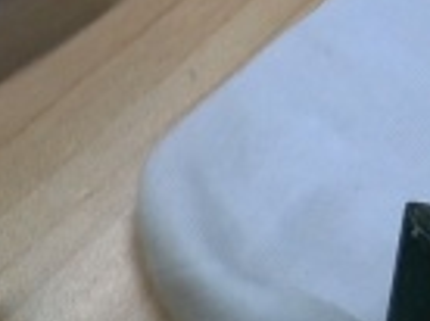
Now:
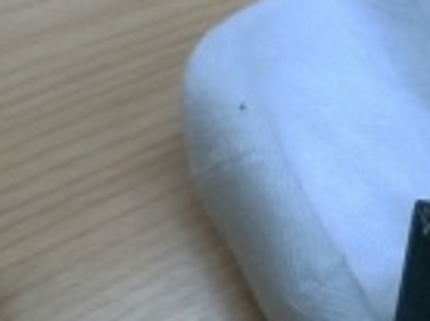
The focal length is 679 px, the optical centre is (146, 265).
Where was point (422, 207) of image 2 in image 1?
on the gripper
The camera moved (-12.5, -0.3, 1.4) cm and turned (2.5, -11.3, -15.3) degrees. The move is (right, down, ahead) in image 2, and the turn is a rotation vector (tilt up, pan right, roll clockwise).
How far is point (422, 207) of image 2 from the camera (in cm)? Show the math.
Match in image 1: it moves with the camera, so can't triangulate
Estimated depth ≈ 9.1 cm
